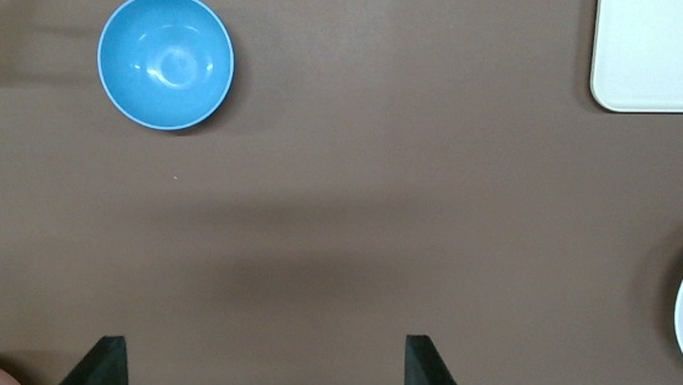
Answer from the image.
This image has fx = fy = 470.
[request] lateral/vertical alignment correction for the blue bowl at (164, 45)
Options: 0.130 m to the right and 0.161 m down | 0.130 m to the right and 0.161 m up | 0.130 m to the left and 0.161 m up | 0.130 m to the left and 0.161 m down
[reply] 0.130 m to the left and 0.161 m up
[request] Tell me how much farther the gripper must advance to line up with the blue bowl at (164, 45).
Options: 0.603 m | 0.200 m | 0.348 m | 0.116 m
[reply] 0.348 m
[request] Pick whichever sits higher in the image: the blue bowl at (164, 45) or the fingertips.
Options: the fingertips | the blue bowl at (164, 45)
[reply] the blue bowl at (164, 45)
